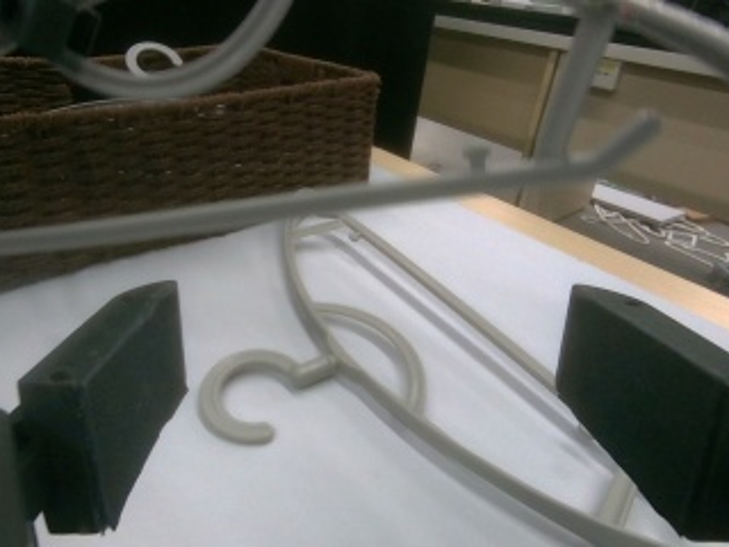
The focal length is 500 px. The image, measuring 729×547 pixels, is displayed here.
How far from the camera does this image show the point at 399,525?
0.757ft

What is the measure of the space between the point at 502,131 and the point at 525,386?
1.727 meters

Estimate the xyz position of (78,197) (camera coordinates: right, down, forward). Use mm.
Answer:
(-211, -56, 349)

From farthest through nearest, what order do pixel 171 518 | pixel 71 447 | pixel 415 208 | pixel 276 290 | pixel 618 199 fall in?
pixel 618 199, pixel 415 208, pixel 276 290, pixel 171 518, pixel 71 447

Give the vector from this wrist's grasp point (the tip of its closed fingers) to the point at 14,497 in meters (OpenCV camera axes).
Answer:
(-0.035, 0.016, -0.066)

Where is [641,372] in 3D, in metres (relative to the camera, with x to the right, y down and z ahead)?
(0.043, 0.015, 0.080)

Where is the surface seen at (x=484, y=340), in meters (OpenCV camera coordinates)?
(0.083, 0.047, 0.355)

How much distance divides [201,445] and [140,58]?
49.5cm

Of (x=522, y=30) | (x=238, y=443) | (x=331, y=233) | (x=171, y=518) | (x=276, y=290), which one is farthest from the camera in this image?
(x=522, y=30)

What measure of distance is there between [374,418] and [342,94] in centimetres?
31.8

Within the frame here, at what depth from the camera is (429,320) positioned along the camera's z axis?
0.368 metres

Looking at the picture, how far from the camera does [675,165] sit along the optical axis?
61.07 inches

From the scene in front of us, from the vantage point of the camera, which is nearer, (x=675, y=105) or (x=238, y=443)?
(x=238, y=443)

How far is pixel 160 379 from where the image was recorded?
84 millimetres

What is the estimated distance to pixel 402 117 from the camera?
1.252 m

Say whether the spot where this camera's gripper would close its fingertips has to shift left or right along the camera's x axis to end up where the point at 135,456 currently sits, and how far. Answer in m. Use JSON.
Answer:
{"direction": "left", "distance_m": 0.036}

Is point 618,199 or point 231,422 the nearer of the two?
point 231,422

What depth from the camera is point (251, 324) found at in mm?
343

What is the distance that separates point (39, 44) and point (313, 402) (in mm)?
218

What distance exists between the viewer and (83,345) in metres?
0.070

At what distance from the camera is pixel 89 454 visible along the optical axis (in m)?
0.062

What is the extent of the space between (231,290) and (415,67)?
982mm

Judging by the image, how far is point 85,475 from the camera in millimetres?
63

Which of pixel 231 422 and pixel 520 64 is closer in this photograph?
pixel 231 422

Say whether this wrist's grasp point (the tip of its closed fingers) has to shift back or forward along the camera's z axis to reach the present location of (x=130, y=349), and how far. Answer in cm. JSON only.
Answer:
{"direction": "back", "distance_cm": 3.9}

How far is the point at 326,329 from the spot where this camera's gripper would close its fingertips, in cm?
22.2

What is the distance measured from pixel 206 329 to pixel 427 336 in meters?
0.153
